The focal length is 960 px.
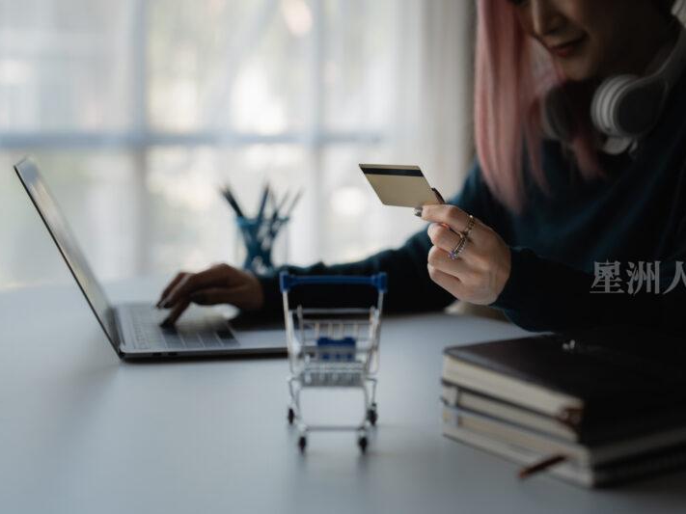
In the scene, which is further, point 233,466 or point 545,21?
point 545,21

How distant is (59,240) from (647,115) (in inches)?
31.6

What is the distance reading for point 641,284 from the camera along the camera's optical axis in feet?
3.81

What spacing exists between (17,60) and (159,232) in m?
0.67

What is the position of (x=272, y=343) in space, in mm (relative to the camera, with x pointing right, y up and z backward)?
(-89, -109, -1207)

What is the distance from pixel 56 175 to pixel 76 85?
0.27 meters

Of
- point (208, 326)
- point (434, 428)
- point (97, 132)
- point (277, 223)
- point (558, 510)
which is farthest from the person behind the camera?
point (97, 132)

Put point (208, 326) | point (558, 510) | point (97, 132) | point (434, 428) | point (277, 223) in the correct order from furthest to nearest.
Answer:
point (97, 132) > point (277, 223) > point (208, 326) > point (434, 428) > point (558, 510)

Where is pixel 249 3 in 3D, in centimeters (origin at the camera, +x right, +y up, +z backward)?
(-30, 80, -303)

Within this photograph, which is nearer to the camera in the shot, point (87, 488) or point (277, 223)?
point (87, 488)

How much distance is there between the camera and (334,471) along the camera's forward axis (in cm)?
78

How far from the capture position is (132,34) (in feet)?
9.26

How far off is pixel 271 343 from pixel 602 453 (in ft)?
1.84

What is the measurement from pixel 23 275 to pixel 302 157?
3.32ft

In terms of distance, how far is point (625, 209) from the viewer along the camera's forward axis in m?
1.41

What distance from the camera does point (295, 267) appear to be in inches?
58.6

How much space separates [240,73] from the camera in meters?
3.05

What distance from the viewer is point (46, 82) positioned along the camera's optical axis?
2712 millimetres

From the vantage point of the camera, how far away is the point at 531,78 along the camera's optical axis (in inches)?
61.2

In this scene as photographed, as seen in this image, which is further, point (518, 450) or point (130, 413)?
point (130, 413)

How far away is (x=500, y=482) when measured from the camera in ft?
2.47

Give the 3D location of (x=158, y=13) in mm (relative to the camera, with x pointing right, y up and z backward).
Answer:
(-553, 732, -2880)
